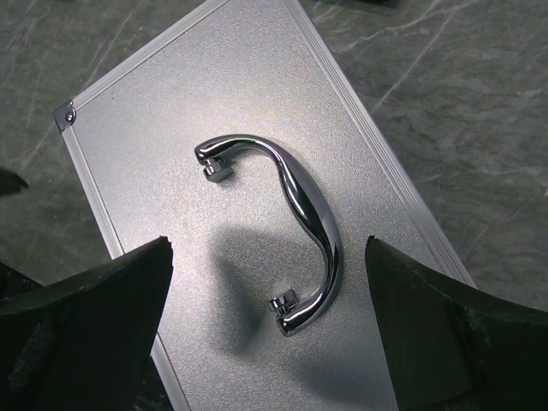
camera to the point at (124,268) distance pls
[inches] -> The point at (124,268) has a depth from the camera of 4.1 inches.
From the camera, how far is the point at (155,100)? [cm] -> The point at (155,100) has a depth from the camera of 18.5 centimetres.
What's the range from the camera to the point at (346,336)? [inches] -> From the lens, the point at (346,336) is about 6.0 inches away.
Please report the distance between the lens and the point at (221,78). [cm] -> Relative to the camera, the point at (221,78) sits at a depth of 17.7 centimetres.
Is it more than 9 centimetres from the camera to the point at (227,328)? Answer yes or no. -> Yes.
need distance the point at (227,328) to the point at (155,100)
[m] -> The direct distance between the point at (227,328) and the point at (155,100) works out to 0.128 metres.
